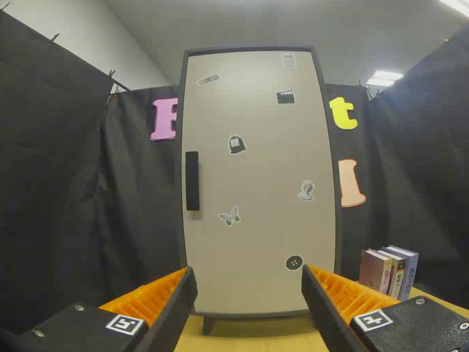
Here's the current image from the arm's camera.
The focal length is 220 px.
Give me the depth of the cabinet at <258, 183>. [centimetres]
48.0 centimetres.
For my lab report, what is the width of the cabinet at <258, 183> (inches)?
13.2 inches.
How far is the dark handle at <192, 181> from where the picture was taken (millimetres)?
474 millimetres.
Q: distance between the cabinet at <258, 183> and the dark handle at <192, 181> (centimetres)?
14.2 centimetres.
